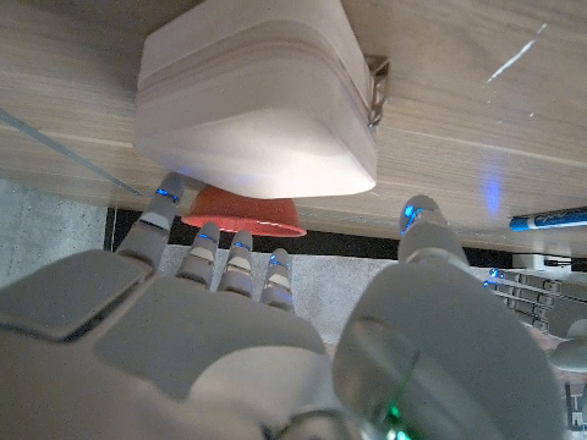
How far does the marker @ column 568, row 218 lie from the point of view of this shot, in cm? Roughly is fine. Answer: 35
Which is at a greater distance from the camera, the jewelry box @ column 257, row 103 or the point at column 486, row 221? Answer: point at column 486, row 221
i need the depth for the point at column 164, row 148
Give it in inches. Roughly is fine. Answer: 5
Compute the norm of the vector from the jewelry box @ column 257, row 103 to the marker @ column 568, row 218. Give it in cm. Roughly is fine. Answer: 44
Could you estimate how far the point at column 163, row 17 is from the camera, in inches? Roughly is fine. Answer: 5
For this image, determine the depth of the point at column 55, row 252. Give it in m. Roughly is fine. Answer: 0.62
